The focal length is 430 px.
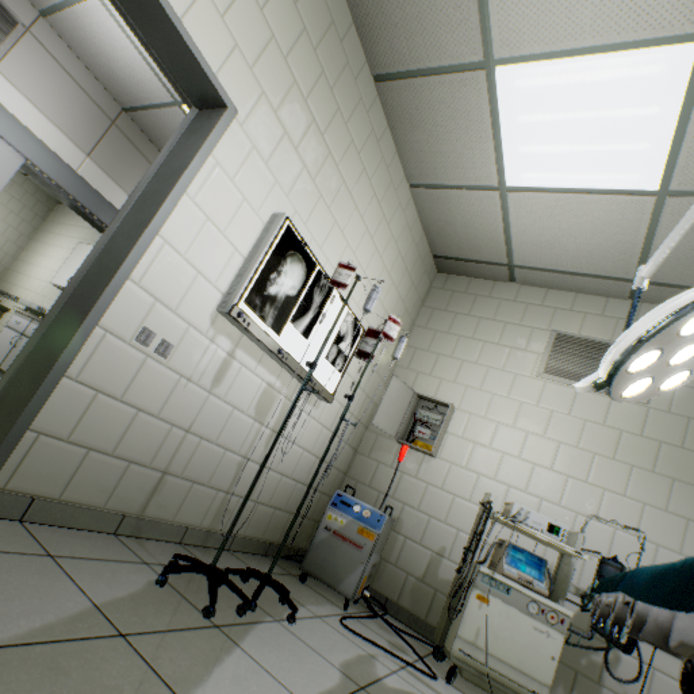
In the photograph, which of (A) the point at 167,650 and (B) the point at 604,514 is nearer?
(A) the point at 167,650

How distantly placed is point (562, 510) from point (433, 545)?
104 cm

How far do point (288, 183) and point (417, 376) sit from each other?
249cm

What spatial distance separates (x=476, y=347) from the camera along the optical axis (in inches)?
172

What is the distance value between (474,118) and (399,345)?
1.66 meters

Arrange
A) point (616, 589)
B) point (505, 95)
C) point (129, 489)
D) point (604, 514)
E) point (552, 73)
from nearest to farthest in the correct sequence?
point (616, 589) → point (129, 489) → point (552, 73) → point (505, 95) → point (604, 514)

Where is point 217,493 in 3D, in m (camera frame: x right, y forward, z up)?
(-0.85, 2.72, -0.94)

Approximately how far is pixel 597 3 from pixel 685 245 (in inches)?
73.2

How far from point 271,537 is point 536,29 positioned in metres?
3.72

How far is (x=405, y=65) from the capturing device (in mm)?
2900

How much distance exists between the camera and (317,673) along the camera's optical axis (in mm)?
1787

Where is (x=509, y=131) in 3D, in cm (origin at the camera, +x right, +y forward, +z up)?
(108, 304, 145)

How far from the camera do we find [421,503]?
3.88 m

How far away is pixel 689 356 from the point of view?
6.00 feet

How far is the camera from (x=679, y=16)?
2.16 meters

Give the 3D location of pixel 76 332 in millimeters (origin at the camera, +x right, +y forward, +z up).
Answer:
(-1141, 1736, 62)

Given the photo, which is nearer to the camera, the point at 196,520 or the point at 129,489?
the point at 129,489

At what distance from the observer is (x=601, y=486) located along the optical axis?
3487 mm

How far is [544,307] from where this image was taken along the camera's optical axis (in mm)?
4322

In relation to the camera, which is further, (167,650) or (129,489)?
(129,489)

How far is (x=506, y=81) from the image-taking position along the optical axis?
2.74m

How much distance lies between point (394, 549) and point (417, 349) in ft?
6.38

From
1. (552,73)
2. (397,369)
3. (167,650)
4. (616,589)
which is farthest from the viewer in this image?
(397,369)
